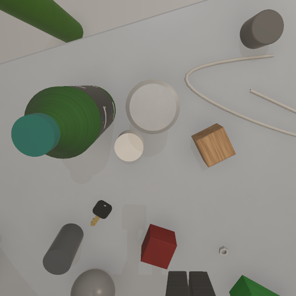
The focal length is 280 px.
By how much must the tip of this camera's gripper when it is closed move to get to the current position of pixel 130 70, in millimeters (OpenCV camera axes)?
(-38, -157, 295)

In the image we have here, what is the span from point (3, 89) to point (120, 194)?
0.731ft

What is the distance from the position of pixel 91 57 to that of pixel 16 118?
13.9 centimetres

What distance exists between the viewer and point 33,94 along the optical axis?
15.78 inches

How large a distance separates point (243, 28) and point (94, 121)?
245mm

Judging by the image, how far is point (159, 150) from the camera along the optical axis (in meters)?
0.417

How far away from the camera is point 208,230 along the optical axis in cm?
44.6

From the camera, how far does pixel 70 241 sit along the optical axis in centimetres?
39.9

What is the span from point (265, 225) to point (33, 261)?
0.376 meters

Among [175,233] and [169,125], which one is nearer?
[169,125]

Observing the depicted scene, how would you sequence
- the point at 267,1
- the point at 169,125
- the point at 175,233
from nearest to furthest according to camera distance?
the point at 169,125 < the point at 267,1 < the point at 175,233

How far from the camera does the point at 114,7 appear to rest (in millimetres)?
1065

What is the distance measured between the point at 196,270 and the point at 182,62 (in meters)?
0.330

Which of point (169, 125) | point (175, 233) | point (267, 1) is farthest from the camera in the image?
point (175, 233)

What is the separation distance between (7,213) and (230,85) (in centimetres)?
38.5

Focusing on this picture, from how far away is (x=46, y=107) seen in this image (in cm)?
22.7

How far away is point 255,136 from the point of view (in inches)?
16.23

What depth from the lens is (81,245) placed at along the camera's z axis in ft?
1.485

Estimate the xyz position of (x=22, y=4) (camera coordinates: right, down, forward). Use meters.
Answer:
(-0.262, -0.299, 0.598)

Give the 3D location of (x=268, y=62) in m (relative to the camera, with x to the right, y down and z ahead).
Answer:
(0.168, -0.119, 0.389)

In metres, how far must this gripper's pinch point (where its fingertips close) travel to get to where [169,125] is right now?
0.192

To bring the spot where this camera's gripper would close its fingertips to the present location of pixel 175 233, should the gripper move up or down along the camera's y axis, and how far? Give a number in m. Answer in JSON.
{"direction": "down", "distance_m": 0.087}

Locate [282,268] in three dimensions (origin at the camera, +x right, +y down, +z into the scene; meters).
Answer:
(0.223, 0.199, 0.461)

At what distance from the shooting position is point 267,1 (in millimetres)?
372

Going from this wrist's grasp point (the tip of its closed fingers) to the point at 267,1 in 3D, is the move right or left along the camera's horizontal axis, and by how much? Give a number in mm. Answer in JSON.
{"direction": "right", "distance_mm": 145}

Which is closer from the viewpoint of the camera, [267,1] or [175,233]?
[267,1]
